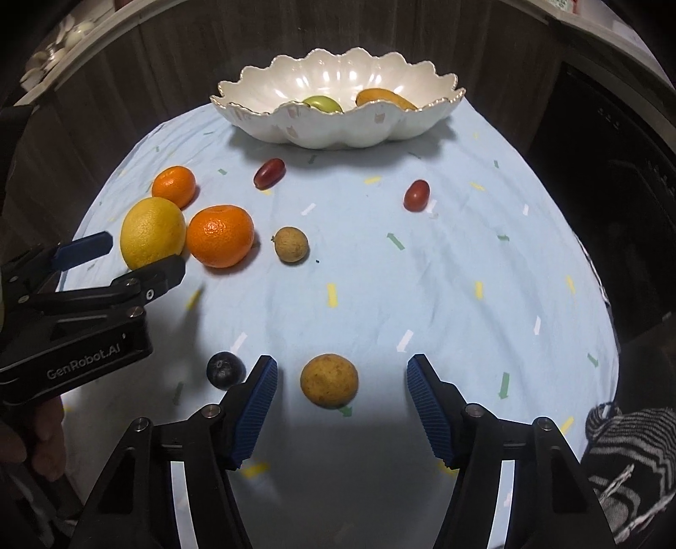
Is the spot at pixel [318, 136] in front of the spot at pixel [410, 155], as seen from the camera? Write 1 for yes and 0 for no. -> 1
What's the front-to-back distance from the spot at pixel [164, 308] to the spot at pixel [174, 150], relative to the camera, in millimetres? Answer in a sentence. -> The distance from the camera to the spot at pixel [174, 150] exceeds that to the spot at pixel [164, 308] by 106 mm.
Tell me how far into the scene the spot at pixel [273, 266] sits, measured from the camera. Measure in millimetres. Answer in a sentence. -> Measured from the camera, the spot at pixel [273, 266] is 168 mm away.
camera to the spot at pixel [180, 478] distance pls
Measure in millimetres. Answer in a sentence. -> The image puts the spot at pixel [180, 478] at a depth of 99 mm.
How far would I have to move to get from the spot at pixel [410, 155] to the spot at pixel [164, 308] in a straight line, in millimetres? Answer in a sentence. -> The vector from the spot at pixel [410, 155] to the spot at pixel [164, 308] has a length of 250 mm.
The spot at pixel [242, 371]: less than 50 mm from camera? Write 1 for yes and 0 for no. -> 0
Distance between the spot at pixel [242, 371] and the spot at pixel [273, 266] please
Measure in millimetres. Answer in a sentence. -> As the crow flies, the spot at pixel [242, 371] to the spot at pixel [273, 266] is 71 mm.
